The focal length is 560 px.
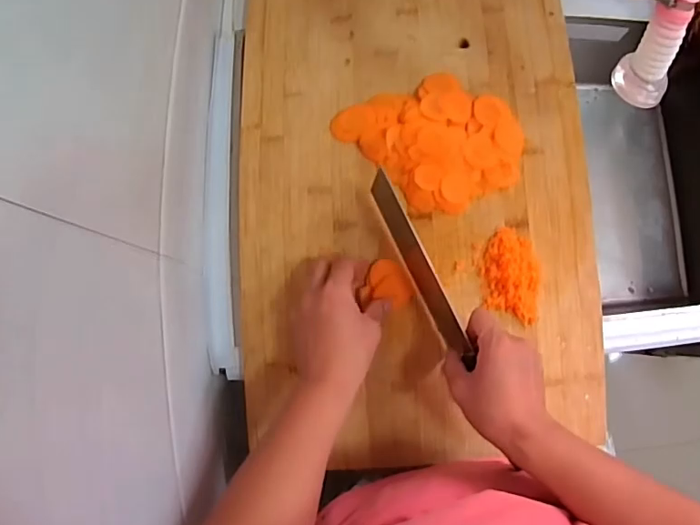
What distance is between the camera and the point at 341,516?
1.448 feet

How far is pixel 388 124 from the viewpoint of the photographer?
529 mm

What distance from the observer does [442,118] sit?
0.526 meters

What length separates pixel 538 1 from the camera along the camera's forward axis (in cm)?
56.3

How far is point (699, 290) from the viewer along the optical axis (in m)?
0.698

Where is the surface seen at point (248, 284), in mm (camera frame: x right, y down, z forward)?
(-102, 21, 551)

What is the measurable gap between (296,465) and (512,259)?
277 mm

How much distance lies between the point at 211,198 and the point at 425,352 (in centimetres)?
27.4

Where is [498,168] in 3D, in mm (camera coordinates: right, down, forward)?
(146, -94, 537)

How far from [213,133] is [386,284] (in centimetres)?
24.9

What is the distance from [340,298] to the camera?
18.29 inches

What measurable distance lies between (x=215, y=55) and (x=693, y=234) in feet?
2.275

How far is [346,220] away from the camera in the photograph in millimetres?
551

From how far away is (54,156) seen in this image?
0.384m

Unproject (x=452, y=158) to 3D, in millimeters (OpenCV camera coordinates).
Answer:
(99, -101, 529)

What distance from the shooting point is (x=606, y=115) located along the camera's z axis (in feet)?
2.620

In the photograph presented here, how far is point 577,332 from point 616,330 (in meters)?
0.057

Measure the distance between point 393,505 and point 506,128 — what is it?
37.5 centimetres
